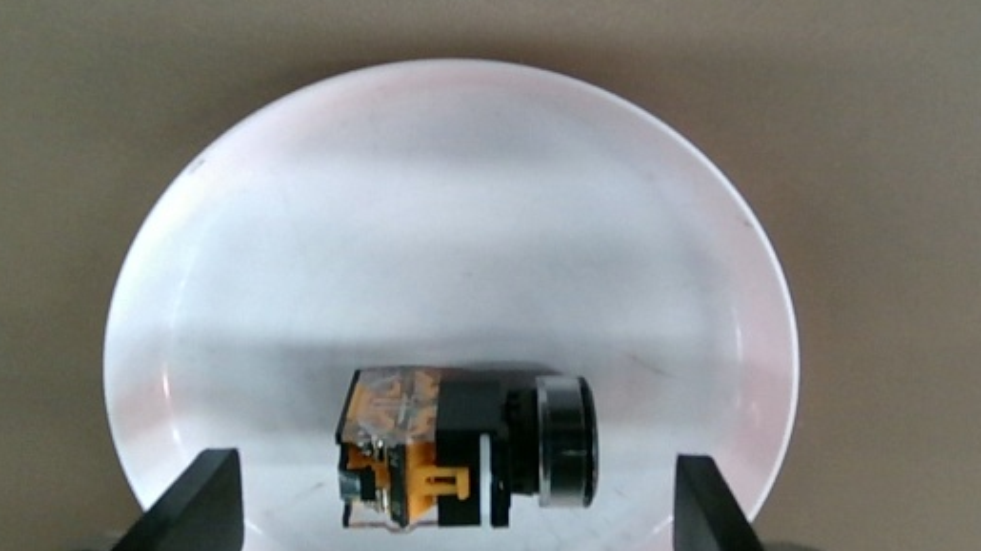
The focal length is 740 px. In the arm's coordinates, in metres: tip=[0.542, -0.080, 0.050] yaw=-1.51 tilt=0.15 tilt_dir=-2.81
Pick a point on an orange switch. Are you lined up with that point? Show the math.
Orange switch: at (463, 450)
Spot straight below the gripper: (465, 413)
Offset right in the picture: about 0.000 m
Offset up in the picture: about -0.007 m
Picture right, in the arm's axes = (cos(yaw), sin(yaw)) = (cos(-1.51), sin(-1.51)) = (0.061, -0.998)
Picture up, in the arm's axes = (-sin(yaw), cos(yaw)) = (0.998, 0.061)
Move = offset right * picture right + offset up * picture up = 0.000 * (0.061, -0.998) + (-0.007) * (0.998, 0.061) = (-0.007, 0.000) m
New position = tip + move = (0.542, -0.080) + (-0.007, 0.000) = (0.535, -0.080) m
Length of the move = sqrt((-0.007)^2 + 0.000^2) = 0.007 m
Lined up (within 0.02 m)? 0.007 < 0.02, so yes
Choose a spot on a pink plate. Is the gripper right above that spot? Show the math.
Pink plate: at (452, 201)
Spot straight below the gripper: (465, 413)
Offset right in the picture: about -0.002 m
Offset up in the picture: about 0.049 m
Picture right, in the arm's axes = (cos(yaw), sin(yaw)) = (cos(-1.51), sin(-1.51)) = (0.061, -0.998)
Picture up, in the arm's axes = (-sin(yaw), cos(yaw)) = (0.998, 0.061)
Move = offset right * picture right + offset up * picture up = -0.002 * (0.061, -0.998) + 0.049 * (0.998, 0.061) = (0.049, 0.005) m
New position = tip + move = (0.542, -0.080) + (0.049, 0.005) = (0.591, -0.075) m
Length of the move = sqrt(0.049^2 + 0.005^2) = 0.049 m
Lined up (within 0.02 m)? 0.049 >= 0.02, so no
